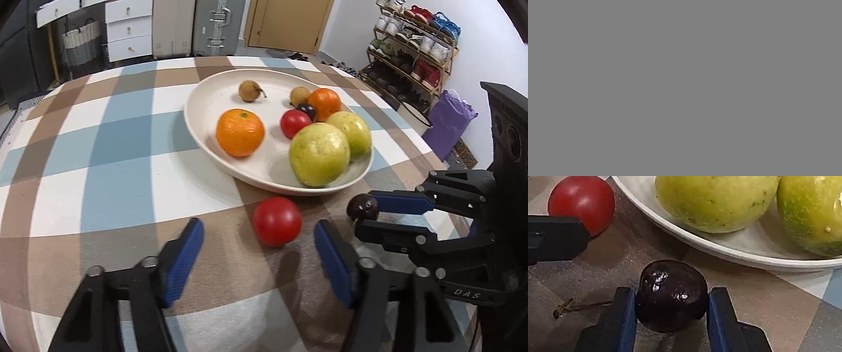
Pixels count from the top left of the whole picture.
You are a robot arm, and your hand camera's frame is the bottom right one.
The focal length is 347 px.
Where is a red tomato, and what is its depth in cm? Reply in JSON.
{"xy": [582, 201], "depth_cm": 16.6}
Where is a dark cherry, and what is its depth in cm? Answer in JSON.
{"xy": [672, 296], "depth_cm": 12.4}
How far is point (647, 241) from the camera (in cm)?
18.6
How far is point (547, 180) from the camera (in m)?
0.222
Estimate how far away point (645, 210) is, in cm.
15.9
